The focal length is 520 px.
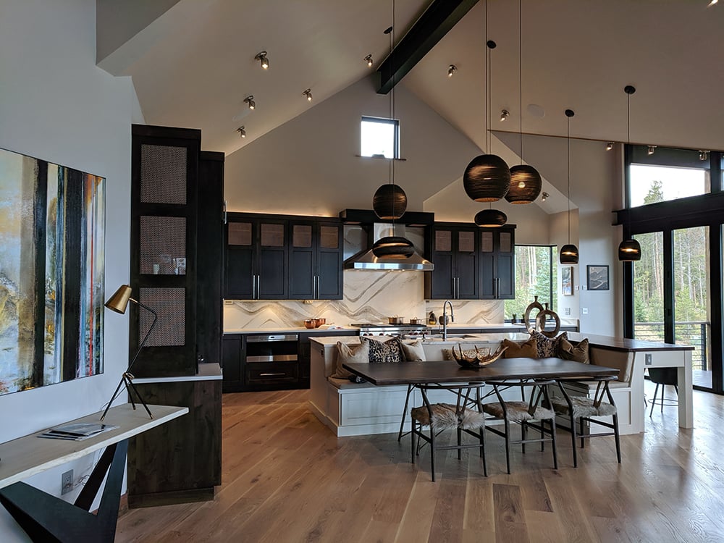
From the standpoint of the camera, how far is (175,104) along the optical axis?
15.4 ft

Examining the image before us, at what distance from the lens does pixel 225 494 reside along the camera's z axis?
3652 mm

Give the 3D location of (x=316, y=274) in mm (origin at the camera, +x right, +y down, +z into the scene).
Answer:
(-690, 39, 7883)

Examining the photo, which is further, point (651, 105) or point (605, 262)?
point (605, 262)

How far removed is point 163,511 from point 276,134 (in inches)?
236

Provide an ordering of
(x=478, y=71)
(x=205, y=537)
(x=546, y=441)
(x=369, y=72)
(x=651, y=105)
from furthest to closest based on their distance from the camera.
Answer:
(x=369, y=72) > (x=478, y=71) > (x=651, y=105) > (x=546, y=441) > (x=205, y=537)

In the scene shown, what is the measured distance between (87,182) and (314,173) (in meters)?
5.37

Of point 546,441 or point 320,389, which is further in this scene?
point 320,389

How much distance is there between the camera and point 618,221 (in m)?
8.98

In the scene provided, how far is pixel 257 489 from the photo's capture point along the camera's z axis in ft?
12.3

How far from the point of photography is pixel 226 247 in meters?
7.43

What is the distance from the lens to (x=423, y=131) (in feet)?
29.1

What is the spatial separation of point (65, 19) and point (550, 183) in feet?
24.9

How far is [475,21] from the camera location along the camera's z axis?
6137mm

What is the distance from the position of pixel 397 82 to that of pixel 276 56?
3291 mm

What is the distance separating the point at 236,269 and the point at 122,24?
461 cm

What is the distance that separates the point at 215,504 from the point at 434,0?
560 centimetres

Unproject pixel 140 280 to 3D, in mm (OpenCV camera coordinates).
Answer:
(-1519, 62, 3541)

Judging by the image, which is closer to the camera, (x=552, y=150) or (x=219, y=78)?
(x=219, y=78)

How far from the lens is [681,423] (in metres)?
5.44

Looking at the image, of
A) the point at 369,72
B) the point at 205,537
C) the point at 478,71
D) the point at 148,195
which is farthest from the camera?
the point at 369,72

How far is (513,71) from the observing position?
6297 millimetres

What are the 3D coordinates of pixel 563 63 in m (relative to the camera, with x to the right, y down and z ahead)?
(2.09, -2.16, 5.37)
